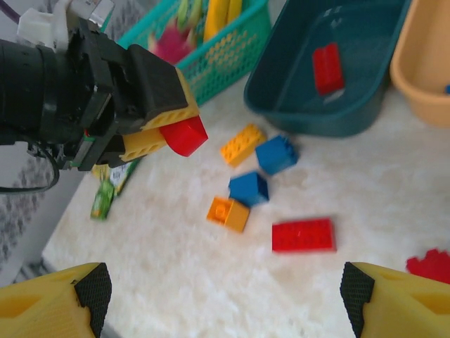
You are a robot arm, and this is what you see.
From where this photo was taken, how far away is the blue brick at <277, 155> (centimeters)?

About 33.3 centimeters.

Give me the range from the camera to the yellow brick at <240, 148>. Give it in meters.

Approximately 0.388 meters.

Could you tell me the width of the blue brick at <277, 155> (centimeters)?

Roughly 4.6 centimeters.

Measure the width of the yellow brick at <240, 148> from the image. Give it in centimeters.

Just about 3.4 centimeters.

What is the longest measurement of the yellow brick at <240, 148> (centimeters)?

Roughly 6.3 centimeters.

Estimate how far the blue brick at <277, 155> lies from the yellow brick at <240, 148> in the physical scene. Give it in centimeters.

My estimate is 7.1 centimeters.

